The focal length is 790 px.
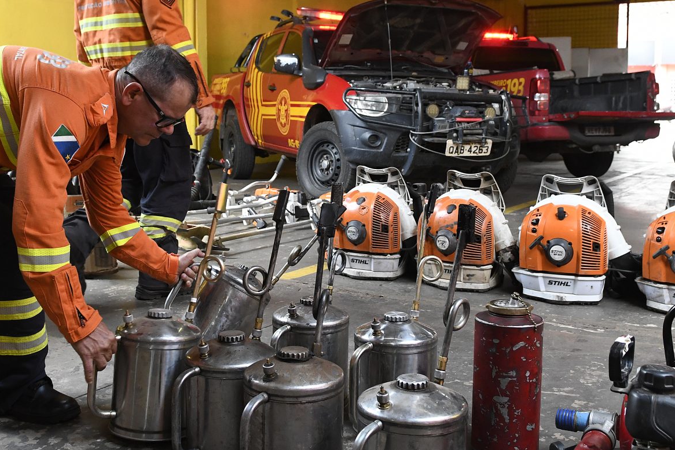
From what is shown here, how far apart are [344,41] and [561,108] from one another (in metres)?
3.35

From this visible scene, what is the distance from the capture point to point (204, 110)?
3442mm

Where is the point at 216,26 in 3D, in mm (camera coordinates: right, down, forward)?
(-1645, -2705, 10669)

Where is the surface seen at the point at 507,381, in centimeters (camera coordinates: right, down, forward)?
(46, 42, 217)

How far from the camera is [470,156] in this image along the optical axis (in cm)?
620

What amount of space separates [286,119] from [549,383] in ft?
16.6

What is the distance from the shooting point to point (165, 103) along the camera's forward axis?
2176mm

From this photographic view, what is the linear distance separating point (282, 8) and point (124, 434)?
10.5 metres

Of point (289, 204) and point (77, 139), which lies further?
point (289, 204)

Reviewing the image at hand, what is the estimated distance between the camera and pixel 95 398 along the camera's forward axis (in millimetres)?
2477

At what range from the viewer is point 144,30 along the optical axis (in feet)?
11.5

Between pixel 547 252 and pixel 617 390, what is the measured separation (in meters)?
1.95

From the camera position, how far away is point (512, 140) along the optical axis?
6.62 metres

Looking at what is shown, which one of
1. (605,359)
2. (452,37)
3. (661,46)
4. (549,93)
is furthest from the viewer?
(661,46)

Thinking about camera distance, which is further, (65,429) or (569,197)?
(569,197)

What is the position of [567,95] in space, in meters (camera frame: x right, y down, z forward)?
(2.61, -1.48, 8.97)

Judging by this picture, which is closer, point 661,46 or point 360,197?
point 360,197

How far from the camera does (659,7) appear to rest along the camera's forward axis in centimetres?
2134

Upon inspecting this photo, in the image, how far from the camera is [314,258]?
510 centimetres

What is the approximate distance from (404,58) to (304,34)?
36.2 inches

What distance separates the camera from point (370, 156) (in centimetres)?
617

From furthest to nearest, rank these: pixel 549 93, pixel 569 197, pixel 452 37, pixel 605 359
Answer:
pixel 549 93, pixel 452 37, pixel 569 197, pixel 605 359

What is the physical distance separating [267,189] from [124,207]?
3.60m
